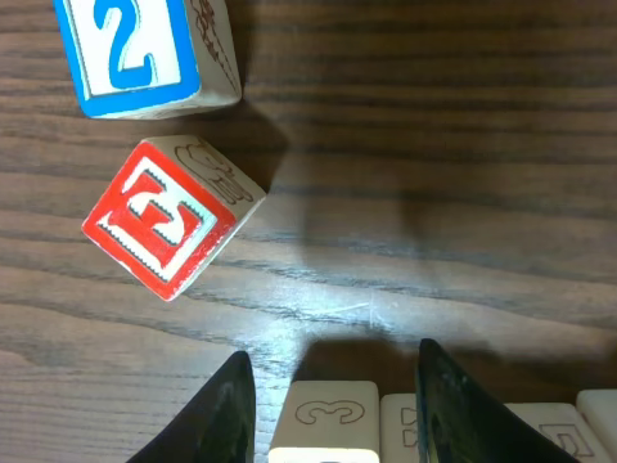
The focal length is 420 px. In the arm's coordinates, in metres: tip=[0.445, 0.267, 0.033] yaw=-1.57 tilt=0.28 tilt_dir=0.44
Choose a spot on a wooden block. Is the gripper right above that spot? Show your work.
Wooden block: at (329, 419)
Spot straight below the gripper: (338, 318)
Offset right in the picture ≈ -0.001 m
Offset up in the picture ≈ -0.024 m
Picture right, in the arm's axes = (cos(yaw), sin(yaw)) = (cos(-1.57), sin(-1.57)) = (0.001, -1.000)
Picture up, in the arm's axes = (-sin(yaw), cos(yaw)) = (1.000, 0.001)
Move = offset right * picture right + offset up * picture up = -0.001 * (0.001, -1.000) + (-0.024) * (1.000, 0.001) = (-0.024, 0.001) m
Target = tip + move = (0.445, 0.267) + (-0.024, 0.001) = (0.421, 0.268) m
Length of the move = sqrt((-0.024)^2 + 0.001^2) = 0.024 m
Lined up (within 0.02 m)? 0.024 >= 0.02, so no
